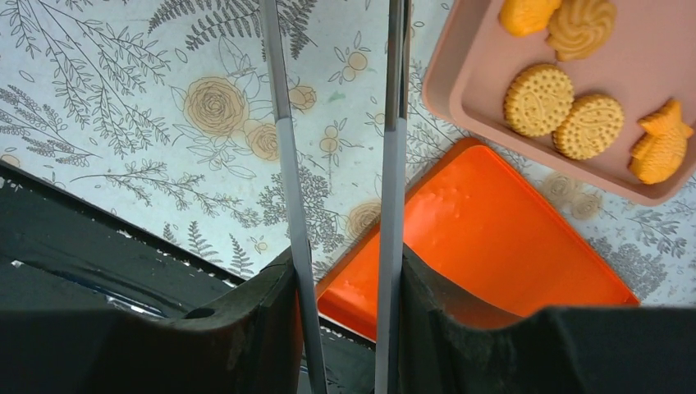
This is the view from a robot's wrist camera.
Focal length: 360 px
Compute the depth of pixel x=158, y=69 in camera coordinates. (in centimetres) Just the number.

21.8

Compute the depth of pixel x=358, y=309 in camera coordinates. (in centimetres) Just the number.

34.2

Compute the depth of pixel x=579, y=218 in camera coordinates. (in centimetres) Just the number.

33.5

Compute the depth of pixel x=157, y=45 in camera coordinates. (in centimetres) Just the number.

21.1

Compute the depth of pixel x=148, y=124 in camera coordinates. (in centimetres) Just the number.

23.2

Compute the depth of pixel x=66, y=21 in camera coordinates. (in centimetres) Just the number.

19.9

